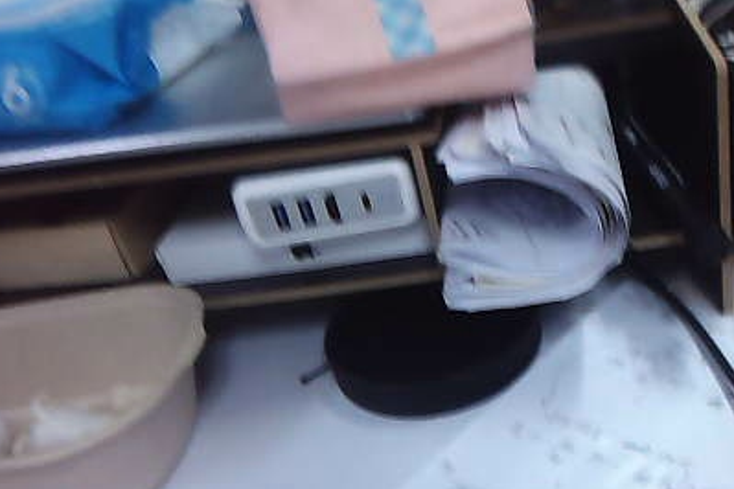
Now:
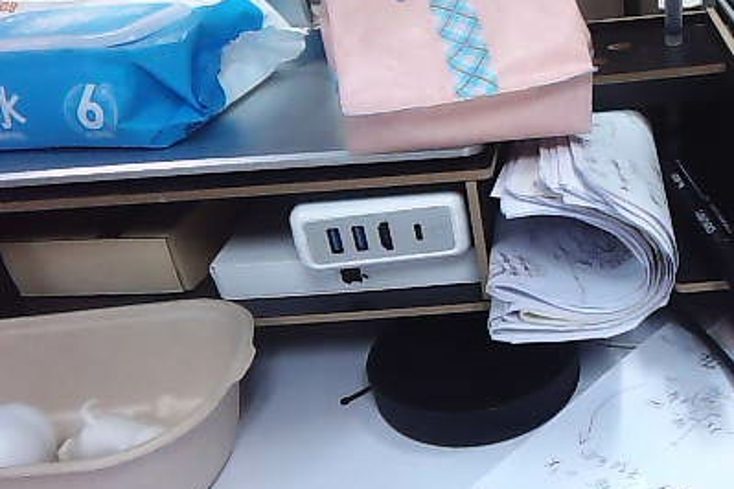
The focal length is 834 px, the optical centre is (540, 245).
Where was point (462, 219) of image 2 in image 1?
[410, 187]
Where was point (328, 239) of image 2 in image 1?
[274, 216]
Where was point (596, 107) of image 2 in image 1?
[541, 64]
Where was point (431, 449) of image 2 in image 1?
[393, 422]
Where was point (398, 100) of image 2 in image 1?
[332, 67]
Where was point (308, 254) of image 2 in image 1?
[254, 232]
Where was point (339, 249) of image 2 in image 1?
[286, 225]
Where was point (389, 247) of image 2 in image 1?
[337, 220]
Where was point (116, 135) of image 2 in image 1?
[45, 119]
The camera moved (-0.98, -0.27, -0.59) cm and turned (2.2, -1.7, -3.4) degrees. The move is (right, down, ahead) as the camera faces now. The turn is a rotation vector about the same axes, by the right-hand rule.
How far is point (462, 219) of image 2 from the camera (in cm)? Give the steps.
Same point in image 1: (410, 187)
Lens distortion: small
Without the rotation = (410, 187) rotated by (-2.2, 1.7, 3.4) degrees = (438, 212)
Shift in x = 438 − 462 = -24 px
Pixels from centre = 438 − 540 = -102 px
Depth = (focal length × move right − pixels from centre × move ahead) / shift = (834 × (-0.98) − (-102) × (-0.59)) / (-24) = (-817.32 − 60.18) / (-24) = -877.5 / (-24) = 36.6 cm
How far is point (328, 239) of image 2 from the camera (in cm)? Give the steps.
Same point in image 1: (274, 216)
Lens distortion: small
Without the rotation = (274, 216) rotated by (-2.2, 1.7, 3.4) degrees = (302, 233)
Shift in x = 302 − 328 = -26 px
Pixels from centre = 302 − 540 = -238 px
Depth = (focal length × move right − pixels from centre × move ahead) / shift = (834 × (-0.98) − (-238) × (-0.59)) / (-26) = (-817.32 − 140.42) / (-26) = -957.74 / (-26) = 36.8 cm
